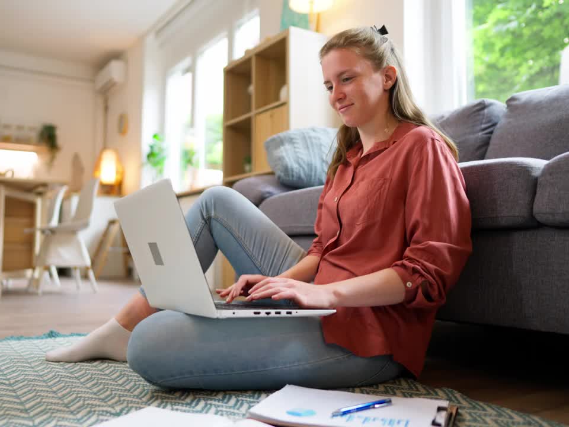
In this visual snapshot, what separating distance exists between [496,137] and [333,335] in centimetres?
115

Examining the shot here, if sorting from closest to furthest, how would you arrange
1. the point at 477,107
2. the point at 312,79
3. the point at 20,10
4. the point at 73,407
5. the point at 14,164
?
the point at 73,407
the point at 477,107
the point at 312,79
the point at 20,10
the point at 14,164

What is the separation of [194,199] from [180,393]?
3361 mm

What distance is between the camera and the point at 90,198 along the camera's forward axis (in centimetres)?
390

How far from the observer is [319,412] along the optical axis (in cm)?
87

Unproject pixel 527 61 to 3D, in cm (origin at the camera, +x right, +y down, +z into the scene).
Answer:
(105, -65, 245)

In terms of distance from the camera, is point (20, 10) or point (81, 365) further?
point (20, 10)

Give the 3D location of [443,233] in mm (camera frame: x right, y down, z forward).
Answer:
(283, 36, 1010)

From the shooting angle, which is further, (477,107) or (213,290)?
(213,290)

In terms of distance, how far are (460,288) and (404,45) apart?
1.83 m

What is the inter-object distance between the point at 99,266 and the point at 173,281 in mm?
4888

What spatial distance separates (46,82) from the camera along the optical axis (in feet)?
22.9

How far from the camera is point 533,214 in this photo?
1.16 metres

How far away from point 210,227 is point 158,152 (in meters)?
4.52

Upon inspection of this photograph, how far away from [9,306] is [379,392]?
2.44 m

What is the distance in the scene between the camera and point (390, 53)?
3.95 ft

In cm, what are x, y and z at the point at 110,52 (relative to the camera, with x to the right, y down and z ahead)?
(-212, -196, 670)

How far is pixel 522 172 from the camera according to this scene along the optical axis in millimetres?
1190

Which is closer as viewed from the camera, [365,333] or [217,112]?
[365,333]

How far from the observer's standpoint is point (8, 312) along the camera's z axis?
2616 millimetres

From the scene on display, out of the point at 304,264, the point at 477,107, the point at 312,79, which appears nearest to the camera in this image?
the point at 304,264

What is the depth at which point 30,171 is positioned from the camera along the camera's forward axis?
701 cm

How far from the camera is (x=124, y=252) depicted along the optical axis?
5839mm
